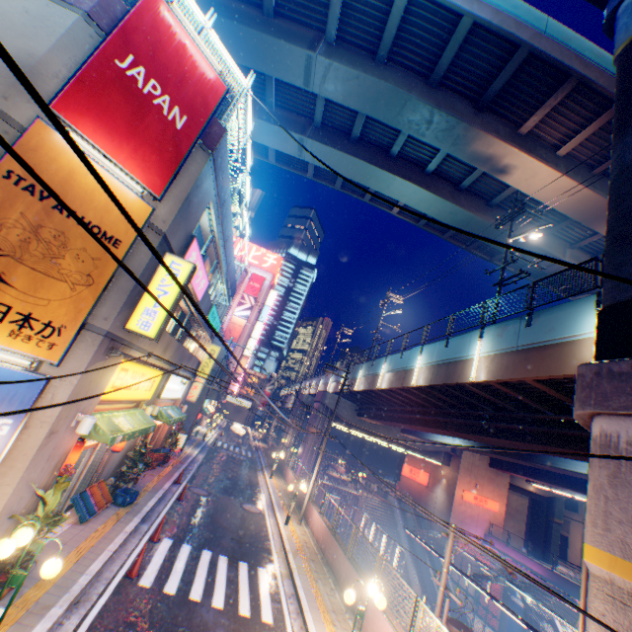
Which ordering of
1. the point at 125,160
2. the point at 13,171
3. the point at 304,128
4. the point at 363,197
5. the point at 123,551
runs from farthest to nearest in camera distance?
the point at 363,197, the point at 304,128, the point at 123,551, the point at 125,160, the point at 13,171

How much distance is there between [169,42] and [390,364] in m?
19.9

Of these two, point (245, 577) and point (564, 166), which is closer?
point (245, 577)

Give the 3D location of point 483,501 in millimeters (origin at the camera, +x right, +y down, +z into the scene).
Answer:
(18622, 20599, 35156)

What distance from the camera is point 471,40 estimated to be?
15586mm

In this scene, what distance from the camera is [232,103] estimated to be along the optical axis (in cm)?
1045

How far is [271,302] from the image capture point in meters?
61.4

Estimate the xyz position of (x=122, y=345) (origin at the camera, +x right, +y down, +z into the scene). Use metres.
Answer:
(-5.50, 0.83, 9.01)

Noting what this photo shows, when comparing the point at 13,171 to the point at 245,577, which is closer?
the point at 13,171

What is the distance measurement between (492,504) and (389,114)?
40.0 meters

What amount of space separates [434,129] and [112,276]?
1878 centimetres

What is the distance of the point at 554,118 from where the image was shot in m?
17.3

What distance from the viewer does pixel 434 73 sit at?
16.9 metres

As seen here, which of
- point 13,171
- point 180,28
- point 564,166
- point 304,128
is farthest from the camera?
point 304,128

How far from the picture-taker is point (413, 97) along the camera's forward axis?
17.2 metres

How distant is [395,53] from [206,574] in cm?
2496

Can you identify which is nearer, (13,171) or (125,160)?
(13,171)

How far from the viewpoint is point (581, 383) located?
26.8 feet

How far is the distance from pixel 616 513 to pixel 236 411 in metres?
77.6

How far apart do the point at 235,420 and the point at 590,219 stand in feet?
244

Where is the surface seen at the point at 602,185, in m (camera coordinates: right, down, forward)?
(17.26, -7.87, 19.02)

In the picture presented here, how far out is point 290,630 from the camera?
30.6ft

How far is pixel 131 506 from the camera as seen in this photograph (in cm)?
1286
